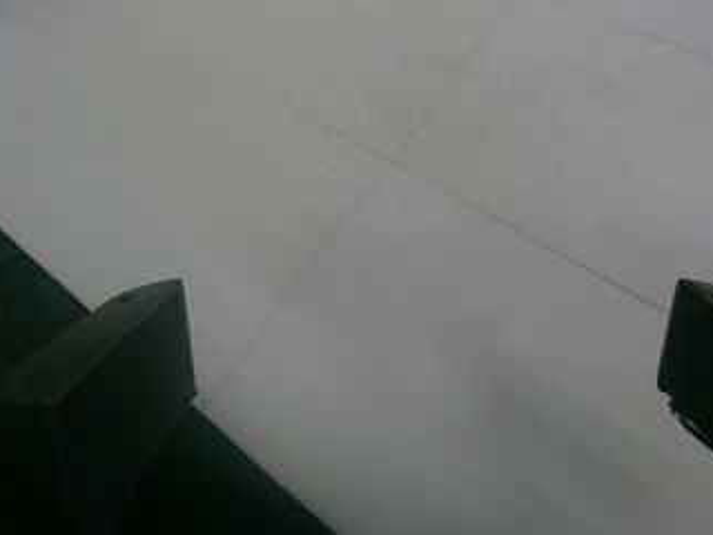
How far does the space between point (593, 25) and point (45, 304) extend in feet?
0.774

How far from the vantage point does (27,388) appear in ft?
0.199

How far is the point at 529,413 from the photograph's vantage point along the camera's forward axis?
14.0 centimetres

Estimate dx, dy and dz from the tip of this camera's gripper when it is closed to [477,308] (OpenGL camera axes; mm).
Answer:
(25, -7, -42)

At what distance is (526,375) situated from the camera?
0.472ft

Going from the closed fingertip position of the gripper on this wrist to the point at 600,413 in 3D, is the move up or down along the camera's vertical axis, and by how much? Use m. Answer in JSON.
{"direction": "down", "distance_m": 0.036}

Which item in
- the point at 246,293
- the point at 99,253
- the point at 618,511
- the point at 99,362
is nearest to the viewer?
the point at 99,362

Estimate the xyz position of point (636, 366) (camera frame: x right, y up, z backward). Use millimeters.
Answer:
(82, -29, -138)

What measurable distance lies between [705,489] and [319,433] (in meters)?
0.109

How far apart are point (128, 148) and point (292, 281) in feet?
0.330

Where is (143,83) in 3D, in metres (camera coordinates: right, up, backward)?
(-0.095, 0.082, -0.221)

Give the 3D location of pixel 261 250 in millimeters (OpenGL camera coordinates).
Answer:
(-34, 6, -179)

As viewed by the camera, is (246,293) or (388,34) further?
(388,34)

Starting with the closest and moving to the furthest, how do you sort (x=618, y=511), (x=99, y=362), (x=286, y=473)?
(x=99, y=362) → (x=618, y=511) → (x=286, y=473)

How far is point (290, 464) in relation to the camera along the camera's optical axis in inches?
5.97

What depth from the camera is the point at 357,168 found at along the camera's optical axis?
18.2cm

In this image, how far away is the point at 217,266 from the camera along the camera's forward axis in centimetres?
18.1

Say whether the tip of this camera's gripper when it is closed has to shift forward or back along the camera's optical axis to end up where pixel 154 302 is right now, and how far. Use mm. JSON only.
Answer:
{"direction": "back", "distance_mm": 27}

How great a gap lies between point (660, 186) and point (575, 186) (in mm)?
27

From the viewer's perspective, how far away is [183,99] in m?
0.212

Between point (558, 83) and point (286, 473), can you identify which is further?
point (558, 83)

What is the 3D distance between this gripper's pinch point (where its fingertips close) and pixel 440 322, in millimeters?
47

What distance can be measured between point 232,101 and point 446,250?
113 millimetres

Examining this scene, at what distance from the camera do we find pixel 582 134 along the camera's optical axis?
0.166 metres

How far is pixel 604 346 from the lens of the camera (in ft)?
0.464

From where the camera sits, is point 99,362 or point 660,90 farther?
point 660,90

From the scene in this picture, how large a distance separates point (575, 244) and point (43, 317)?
19.4 cm
